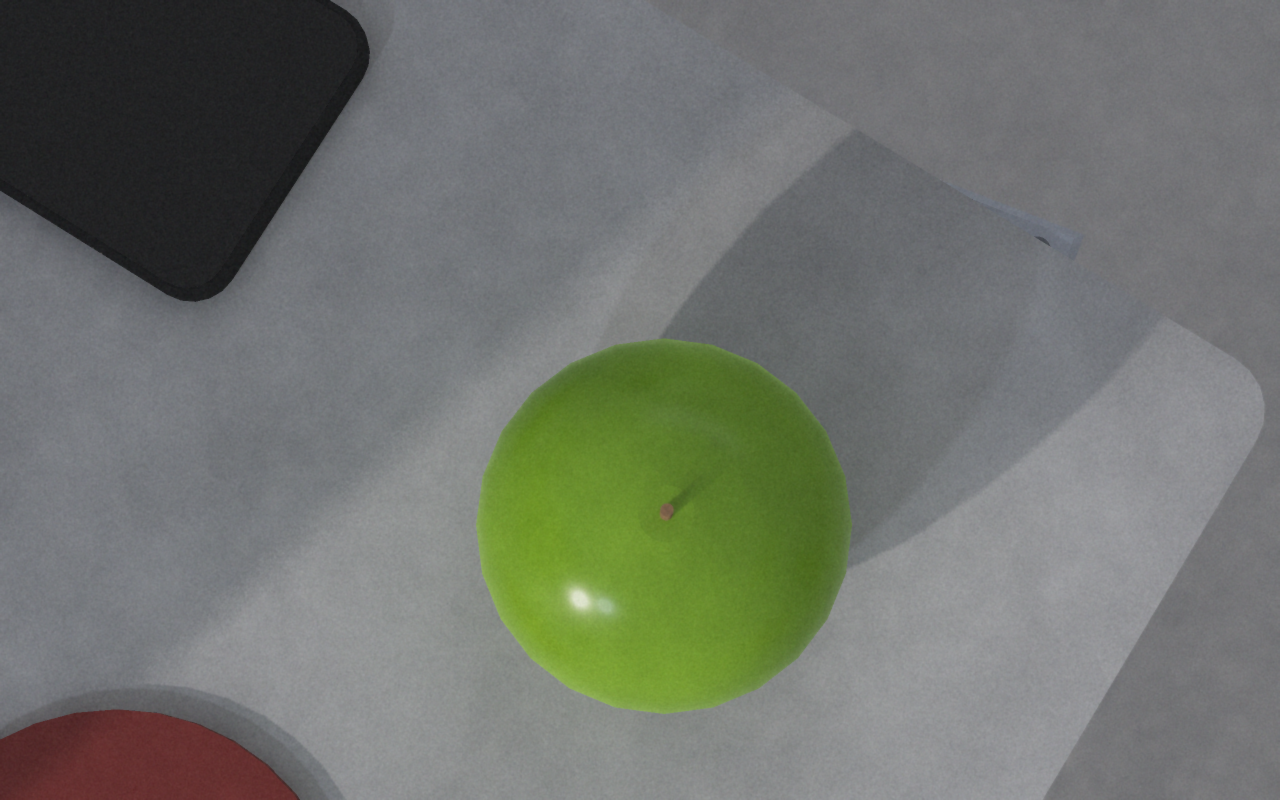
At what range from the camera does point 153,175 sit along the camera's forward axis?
584 mm

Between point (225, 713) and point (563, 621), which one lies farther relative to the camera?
point (225, 713)

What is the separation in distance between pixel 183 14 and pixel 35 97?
0.037 m

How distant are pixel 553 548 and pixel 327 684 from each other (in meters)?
0.086

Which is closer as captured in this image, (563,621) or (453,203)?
(563,621)

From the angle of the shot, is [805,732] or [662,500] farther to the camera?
[805,732]

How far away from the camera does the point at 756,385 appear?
0.533 meters

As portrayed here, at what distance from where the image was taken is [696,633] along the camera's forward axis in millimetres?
518

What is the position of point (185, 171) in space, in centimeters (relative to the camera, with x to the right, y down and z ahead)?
(-9.8, -5.0, 58.4)

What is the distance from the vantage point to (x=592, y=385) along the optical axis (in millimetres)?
529

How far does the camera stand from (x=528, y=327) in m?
0.589

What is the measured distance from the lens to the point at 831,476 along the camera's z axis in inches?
21.02

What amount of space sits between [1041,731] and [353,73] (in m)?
0.206

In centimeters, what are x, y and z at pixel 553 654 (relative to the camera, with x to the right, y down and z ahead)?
(-1.7, 5.0, 53.0)

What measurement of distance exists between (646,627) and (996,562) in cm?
10.1

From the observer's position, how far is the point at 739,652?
52.3cm

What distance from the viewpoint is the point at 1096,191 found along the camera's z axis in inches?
48.73

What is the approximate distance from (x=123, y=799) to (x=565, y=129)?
6.82 inches

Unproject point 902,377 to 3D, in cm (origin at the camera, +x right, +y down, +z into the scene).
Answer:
(5.7, -0.5, 58.8)

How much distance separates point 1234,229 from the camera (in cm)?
123.6
